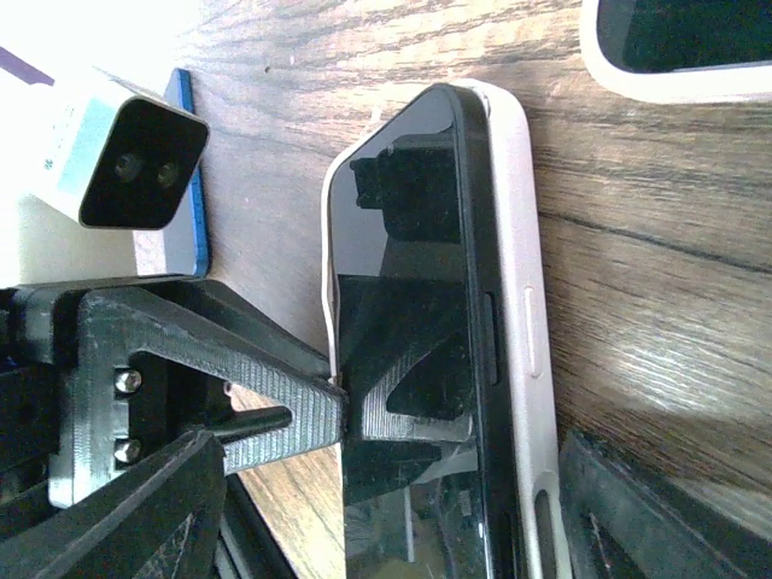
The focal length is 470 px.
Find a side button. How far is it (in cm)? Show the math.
Location: (534, 319)
Edge pixels: (532, 288), (537, 376)
Apparent size = sqrt((537 - 532)**2 + (376 - 288)**2) = 88 px
True size ~ 1.7 cm
Distance from the camera = focal length * true size / apparent size = 470 * 1.7 / 88 = 9.1 cm
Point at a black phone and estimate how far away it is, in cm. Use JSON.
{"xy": [430, 483], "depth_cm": 10.4}
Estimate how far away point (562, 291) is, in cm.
9.9
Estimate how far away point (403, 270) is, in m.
0.112
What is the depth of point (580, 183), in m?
0.095
